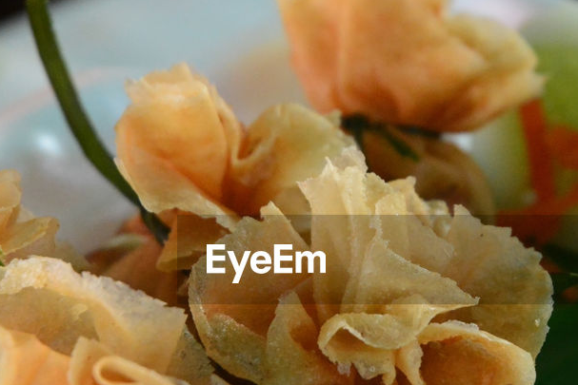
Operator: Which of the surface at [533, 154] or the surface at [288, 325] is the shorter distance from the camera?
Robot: surface at [288, 325]
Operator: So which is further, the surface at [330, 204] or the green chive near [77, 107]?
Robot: green chive near [77, 107]
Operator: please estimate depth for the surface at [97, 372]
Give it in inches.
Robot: 9.0
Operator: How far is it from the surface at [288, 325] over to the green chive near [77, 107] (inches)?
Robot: 2.9
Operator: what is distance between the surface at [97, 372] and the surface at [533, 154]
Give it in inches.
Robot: 4.4
